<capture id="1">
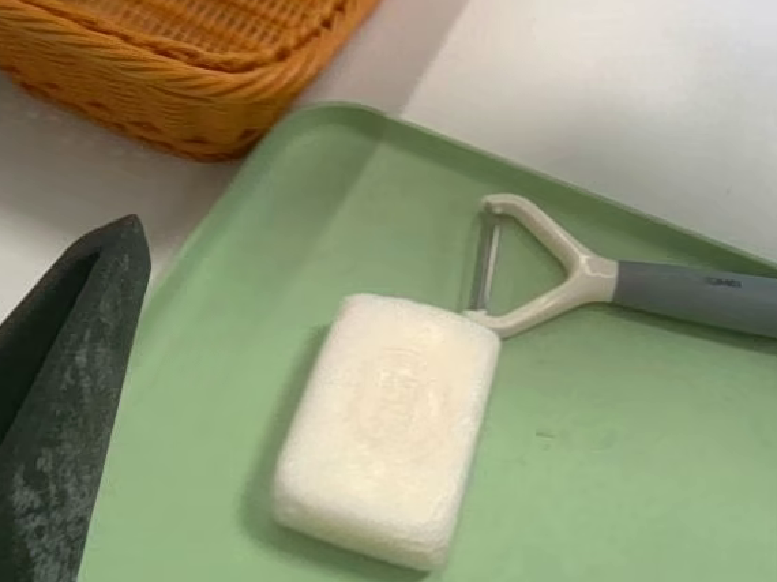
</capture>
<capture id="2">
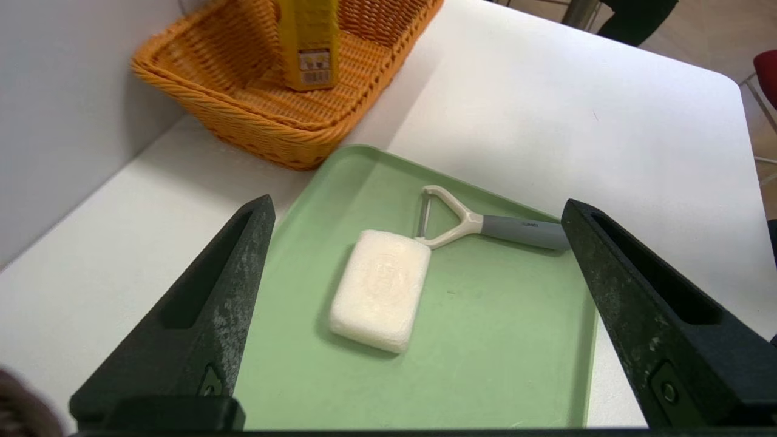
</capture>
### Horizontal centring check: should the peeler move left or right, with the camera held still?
left

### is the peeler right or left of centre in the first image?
right

